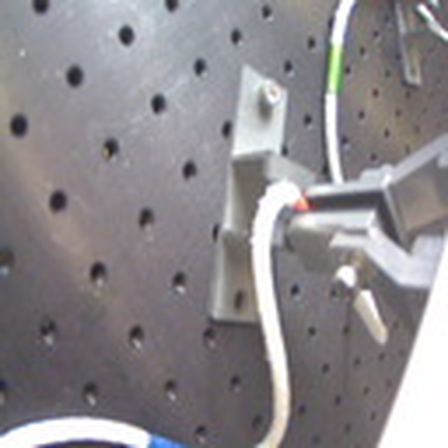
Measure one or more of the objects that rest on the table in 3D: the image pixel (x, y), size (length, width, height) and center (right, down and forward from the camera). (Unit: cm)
1. gray metal bracket: [253, 162]; [8.4, 2.8, 2.7]; [1.8, -0.8, 15.4] cm

